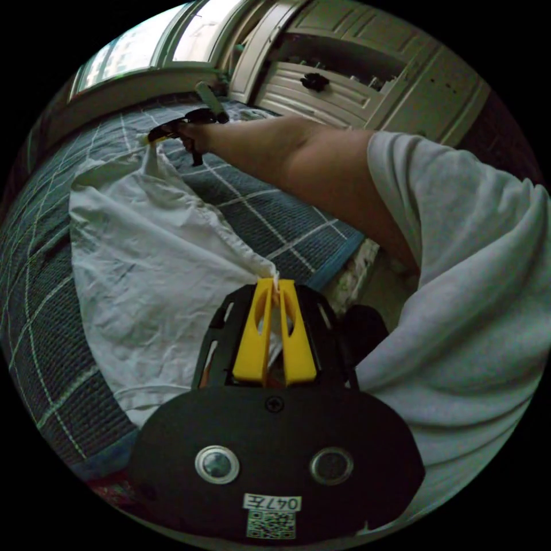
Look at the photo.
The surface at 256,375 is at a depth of 6.1 cm.
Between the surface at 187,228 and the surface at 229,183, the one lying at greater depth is the surface at 229,183.
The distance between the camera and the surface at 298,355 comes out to 7.0 cm.
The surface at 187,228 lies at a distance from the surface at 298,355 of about 27.4 cm.
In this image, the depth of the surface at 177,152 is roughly 37.1 cm.
